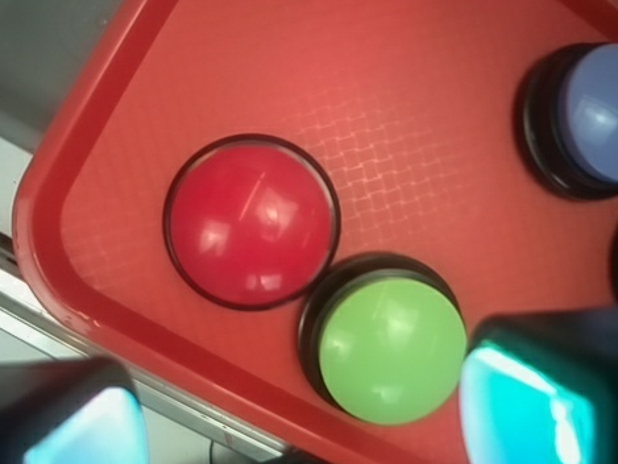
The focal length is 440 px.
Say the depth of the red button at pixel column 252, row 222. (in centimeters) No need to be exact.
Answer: Roughly 19 cm
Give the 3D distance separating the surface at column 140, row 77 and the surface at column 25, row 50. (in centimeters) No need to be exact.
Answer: Roughly 6 cm
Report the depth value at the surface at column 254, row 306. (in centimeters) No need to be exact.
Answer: Roughly 20 cm
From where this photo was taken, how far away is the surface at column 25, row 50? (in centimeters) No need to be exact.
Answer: Roughly 21 cm
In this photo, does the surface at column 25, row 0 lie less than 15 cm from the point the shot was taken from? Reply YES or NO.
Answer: NO
